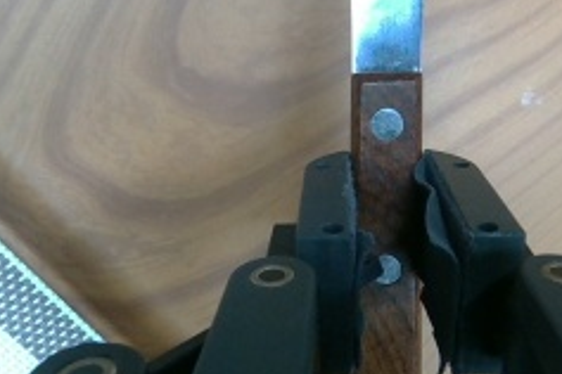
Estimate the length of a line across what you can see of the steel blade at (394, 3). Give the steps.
Actual size ≈ 1.3 cm
Edges: (352, 3), (420, 3)
Size in pixels = 420 − 352 = 68 px
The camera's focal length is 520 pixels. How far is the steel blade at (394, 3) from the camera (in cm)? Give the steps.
Depth = focal length × actual size / size in pixels = 520 × 1.3 / 68 = 9.9 cm
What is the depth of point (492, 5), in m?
0.129
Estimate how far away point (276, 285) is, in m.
0.073
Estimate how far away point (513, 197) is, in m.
0.139
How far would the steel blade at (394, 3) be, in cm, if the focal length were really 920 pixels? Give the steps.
Depth = focal length × actual size / size in pixels = 920 × 1.3 / 68 = 17.6 cm
